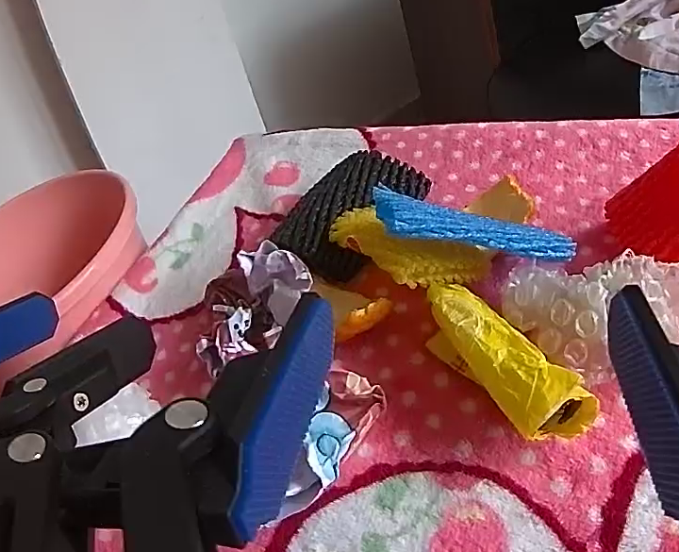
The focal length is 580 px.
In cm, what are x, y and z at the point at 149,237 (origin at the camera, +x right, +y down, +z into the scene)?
(-31.4, -5.1, 92.4)

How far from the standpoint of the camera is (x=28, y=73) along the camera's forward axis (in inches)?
31.39

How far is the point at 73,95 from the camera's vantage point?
763 millimetres

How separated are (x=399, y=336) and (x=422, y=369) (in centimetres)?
2.6

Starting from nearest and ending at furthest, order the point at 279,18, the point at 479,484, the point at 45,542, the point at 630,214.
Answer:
the point at 45,542, the point at 479,484, the point at 630,214, the point at 279,18

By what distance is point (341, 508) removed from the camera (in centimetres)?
23.0

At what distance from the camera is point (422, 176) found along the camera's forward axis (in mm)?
362

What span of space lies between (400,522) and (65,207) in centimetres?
44.0

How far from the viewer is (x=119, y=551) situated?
0.238m

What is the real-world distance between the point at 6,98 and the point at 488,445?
88.5cm

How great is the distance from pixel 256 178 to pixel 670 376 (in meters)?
0.397

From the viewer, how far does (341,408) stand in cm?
25.5

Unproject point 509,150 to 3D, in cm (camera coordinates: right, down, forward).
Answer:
(11.3, -8.3, 36.8)

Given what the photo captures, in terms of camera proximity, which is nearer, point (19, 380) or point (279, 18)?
point (19, 380)

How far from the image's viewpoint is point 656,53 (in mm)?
648

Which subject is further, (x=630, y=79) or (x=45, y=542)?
(x=630, y=79)

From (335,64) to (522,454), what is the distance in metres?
1.192

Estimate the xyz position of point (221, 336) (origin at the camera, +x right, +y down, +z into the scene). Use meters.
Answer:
(-0.059, 0.031, 0.283)

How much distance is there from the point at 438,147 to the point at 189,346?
216 millimetres

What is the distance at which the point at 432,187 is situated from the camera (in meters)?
0.375

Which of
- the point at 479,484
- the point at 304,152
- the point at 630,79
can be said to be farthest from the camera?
the point at 630,79

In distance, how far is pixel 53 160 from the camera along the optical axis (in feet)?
2.894

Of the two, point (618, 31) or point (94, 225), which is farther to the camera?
point (618, 31)
